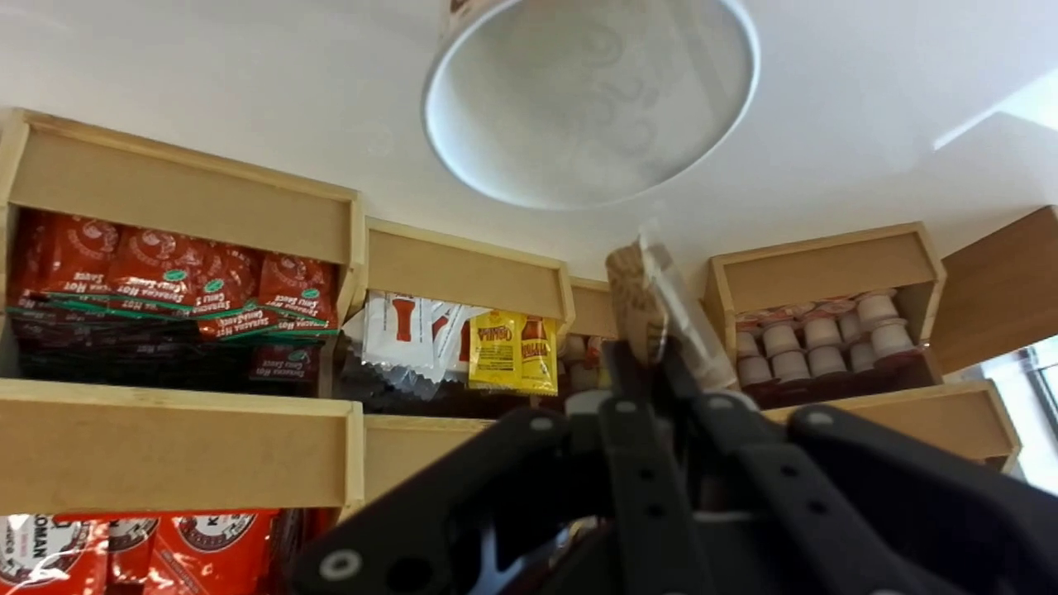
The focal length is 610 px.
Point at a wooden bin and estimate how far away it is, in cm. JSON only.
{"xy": [182, 193], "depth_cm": 31.6}
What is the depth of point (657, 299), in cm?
15.5
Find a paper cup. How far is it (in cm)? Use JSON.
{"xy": [590, 99], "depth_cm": 21.4}
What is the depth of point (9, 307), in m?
0.296
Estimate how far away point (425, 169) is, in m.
0.357
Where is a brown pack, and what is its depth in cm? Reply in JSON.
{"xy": [636, 307], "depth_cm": 16.1}
